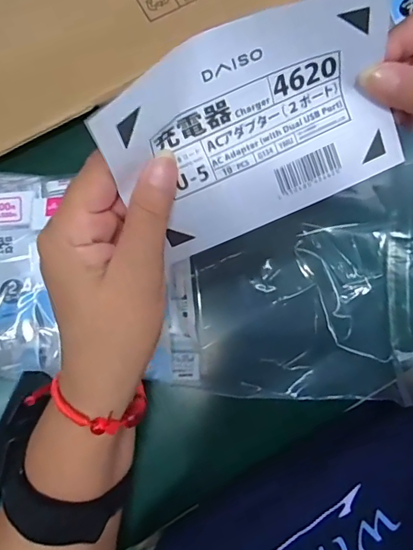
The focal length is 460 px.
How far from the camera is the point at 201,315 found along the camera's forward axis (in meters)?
0.383

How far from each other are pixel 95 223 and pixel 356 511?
194 millimetres

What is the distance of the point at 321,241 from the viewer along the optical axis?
1.228 feet

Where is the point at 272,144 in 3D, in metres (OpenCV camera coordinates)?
(0.034, -0.068, 0.235)

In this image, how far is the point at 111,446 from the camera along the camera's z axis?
0.251 metres

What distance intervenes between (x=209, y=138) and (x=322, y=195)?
7.0cm

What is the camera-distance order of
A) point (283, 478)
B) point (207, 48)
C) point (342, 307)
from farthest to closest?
1. point (342, 307)
2. point (283, 478)
3. point (207, 48)

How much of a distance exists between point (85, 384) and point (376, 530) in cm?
15.7

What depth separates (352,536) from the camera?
9.13 inches

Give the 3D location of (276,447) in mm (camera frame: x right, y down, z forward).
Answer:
(51, 120, 338)

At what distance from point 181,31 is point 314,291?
248 mm

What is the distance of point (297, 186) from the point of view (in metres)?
0.246

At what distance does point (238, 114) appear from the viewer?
225 millimetres

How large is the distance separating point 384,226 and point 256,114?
19.4 centimetres

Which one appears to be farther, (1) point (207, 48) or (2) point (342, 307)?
(2) point (342, 307)

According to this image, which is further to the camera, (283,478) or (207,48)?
(283,478)

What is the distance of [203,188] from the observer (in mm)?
238

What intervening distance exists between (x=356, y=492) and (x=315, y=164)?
0.175 metres

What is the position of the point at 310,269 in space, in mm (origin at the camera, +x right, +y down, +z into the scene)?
(85, -6, 375)

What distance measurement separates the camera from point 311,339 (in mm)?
367

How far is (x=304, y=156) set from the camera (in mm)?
239

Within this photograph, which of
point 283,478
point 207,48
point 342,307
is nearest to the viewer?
point 207,48
